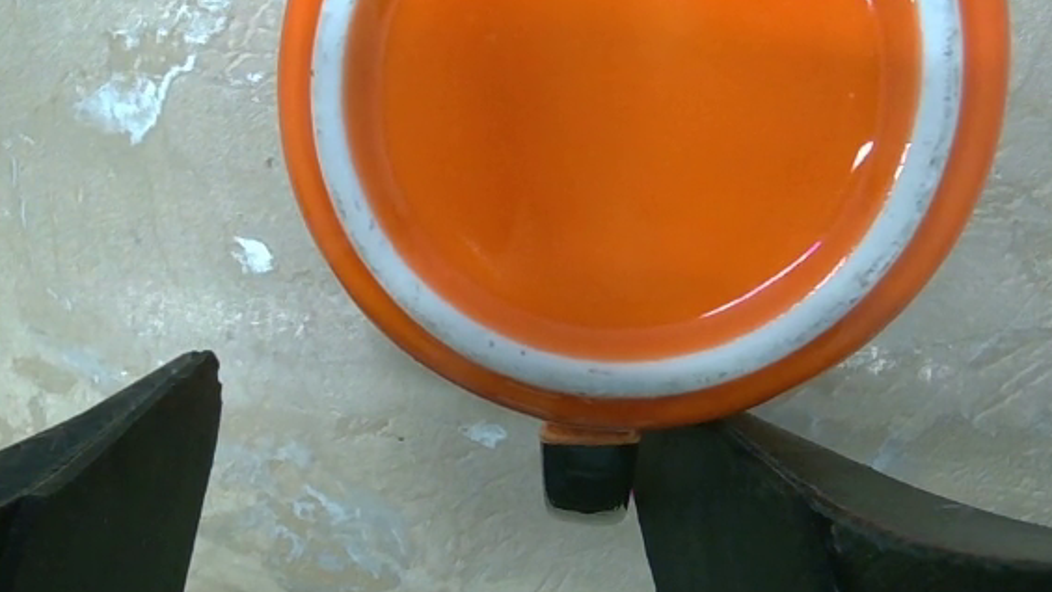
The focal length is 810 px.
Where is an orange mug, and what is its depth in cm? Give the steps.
Position in the image: (647, 43)
Edges: (287, 162), (989, 162)
Apparent size = 989 - 287 = 702 px
Physical size: about 7.7 cm
Depth = focal length * physical size / apparent size = 810 * 7.7 / 702 = 8.9 cm
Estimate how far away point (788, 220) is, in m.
0.09
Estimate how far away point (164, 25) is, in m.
0.19
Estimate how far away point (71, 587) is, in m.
0.09
